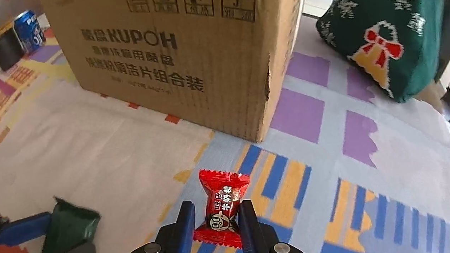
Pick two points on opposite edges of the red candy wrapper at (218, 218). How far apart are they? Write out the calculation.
Real size ≈ 4.0 cm
Endpoints: (216, 244), (224, 172)
Size in pixels = √((224 - 216)² + (244 - 172)²) = 72 px
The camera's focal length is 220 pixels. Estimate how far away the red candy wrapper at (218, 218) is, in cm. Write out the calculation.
Depth = focal length · real size / size in pixels = 220 · 4.0 / 72 = 12.2 cm
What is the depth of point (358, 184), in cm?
15.6
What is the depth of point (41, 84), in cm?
27.0
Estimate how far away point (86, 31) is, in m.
0.145
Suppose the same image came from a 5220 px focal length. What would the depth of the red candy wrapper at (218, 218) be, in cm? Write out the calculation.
Depth = focal length · real size / size in pixels = 5220 · 4.0 / 72 = 290.0 cm
